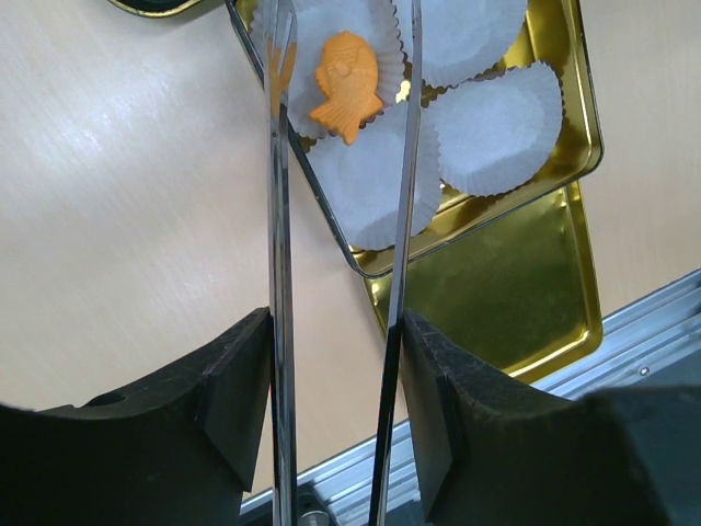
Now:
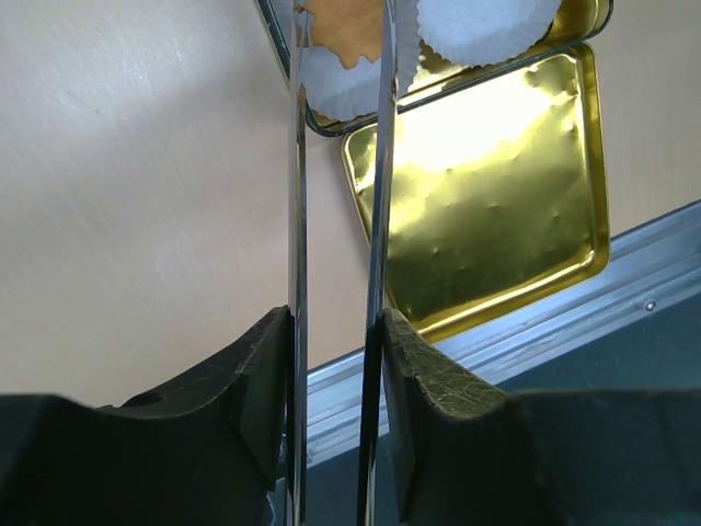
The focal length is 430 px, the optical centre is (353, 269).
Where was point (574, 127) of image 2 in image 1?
[563, 232]
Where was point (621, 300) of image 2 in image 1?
[616, 368]
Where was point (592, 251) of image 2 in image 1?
[587, 331]
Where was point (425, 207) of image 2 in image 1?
[434, 308]
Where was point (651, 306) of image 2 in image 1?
[644, 371]
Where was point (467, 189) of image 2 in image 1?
[471, 288]
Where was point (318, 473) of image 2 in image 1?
out of view
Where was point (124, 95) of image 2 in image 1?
[175, 244]
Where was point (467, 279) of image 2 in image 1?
hidden
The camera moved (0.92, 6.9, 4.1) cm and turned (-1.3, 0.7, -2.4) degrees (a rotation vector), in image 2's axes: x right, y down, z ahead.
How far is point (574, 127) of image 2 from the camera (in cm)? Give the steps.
Match in image 1: (563, 232)
Lens distortion: small
Corrected for the turn = (563, 232) rotated by (1.3, -0.7, 2.4) degrees = (558, 231)
Parallax in y = 231 - 127 = 104 px
Pixels from centre = 231 - 269 = -38 px
Depth = (focal length * move down - pixels from centre * move ahead) / parallax = (430 * 6.9 - (-38) * 4.1) / 104 = (2967 - (-155.8)) / 104 = 3122.8 / 104 = 30.0 cm
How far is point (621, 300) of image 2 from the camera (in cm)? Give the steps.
Match in image 1: (616, 368)
Lens distortion: small
Corrected for the turn = (616, 368) rotated by (1.3, -0.7, 2.4) degrees = (603, 368)
Parallax in y = 368 - 300 = 68 px
Pixels from centre = 368 - 269 = 99 px
Depth = (focal length * move down - pixels from centre * move ahead) / parallax = (430 * 6.9 - 99 * 4.1) / 68 = (2967 - 405.9) / 68 = 2561.1 / 68 = 37.7 cm
